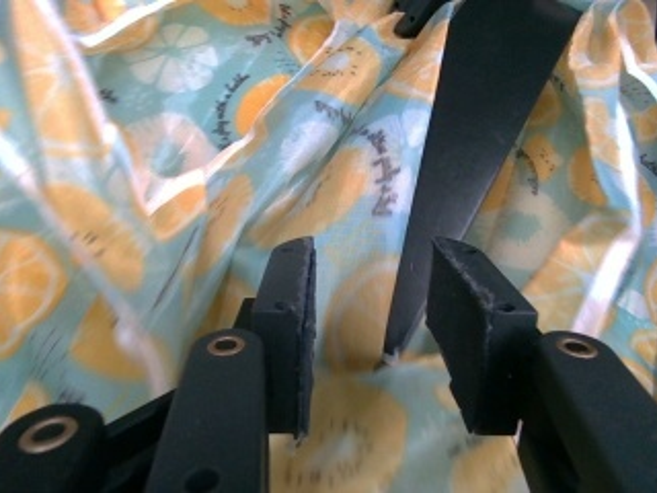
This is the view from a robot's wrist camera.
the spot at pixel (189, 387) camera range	6 centimetres.
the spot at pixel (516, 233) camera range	20 centimetres.
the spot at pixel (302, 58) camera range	22 centimetres.
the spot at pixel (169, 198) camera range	18 centimetres.
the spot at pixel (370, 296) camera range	16 centimetres.
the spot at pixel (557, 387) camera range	6 centimetres.
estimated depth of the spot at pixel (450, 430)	14 centimetres.
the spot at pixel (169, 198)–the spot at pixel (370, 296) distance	9 centimetres.
